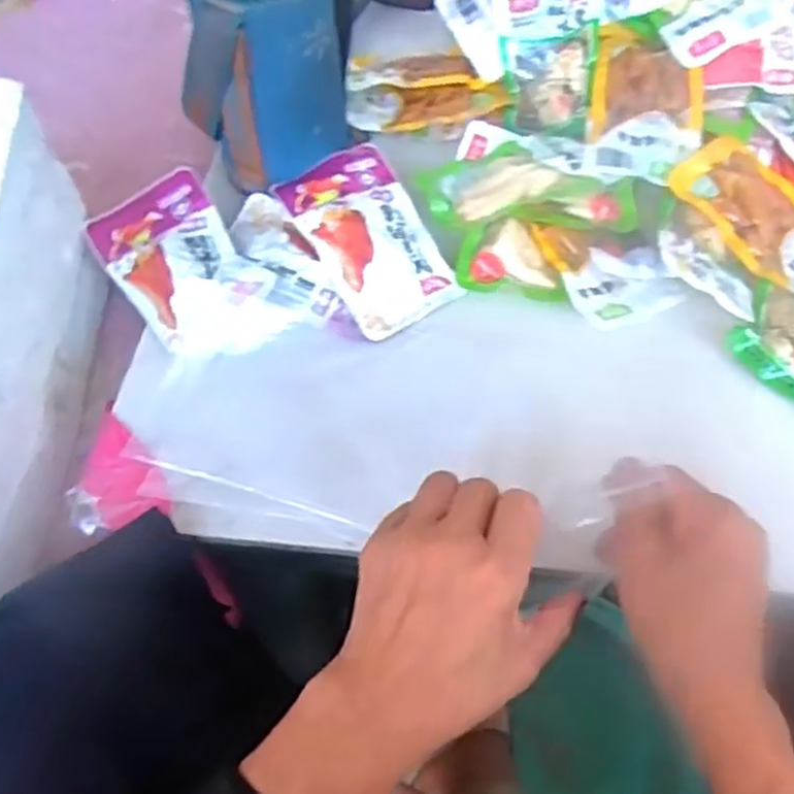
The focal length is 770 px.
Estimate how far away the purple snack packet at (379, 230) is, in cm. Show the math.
Opposite edges: (319, 162), (421, 319)
Actual span ≈ 12.7 cm
Apparent span = √((421 - 319)² + (319 - 162)²) = 187 px
Depth = focal length × actual span / apparent span = 770 × 12.7 / 187 = 52.3 cm
